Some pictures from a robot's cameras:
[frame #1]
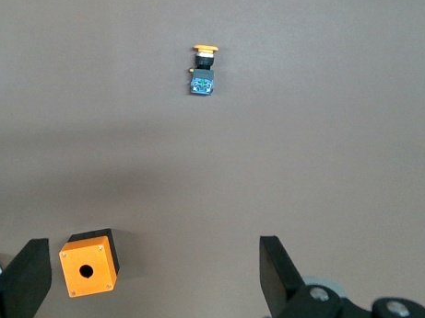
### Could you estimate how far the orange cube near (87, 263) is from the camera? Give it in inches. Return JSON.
{"result_in": 21.8}

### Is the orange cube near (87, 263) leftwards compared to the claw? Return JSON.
{"result": true}

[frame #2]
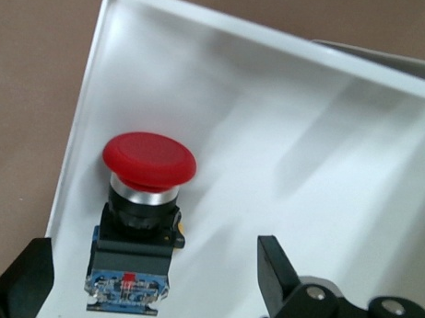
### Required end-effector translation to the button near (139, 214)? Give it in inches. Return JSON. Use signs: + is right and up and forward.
{"right_in": -0.4, "up_in": 0.1, "forward_in": 1.1}

